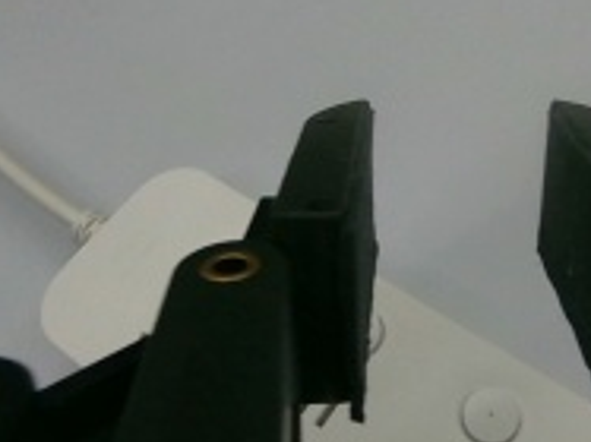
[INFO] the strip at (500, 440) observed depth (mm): 166
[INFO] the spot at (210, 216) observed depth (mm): 219
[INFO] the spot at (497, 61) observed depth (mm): 263
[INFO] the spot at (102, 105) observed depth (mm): 297
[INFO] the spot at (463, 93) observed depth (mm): 260
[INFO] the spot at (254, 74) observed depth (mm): 288
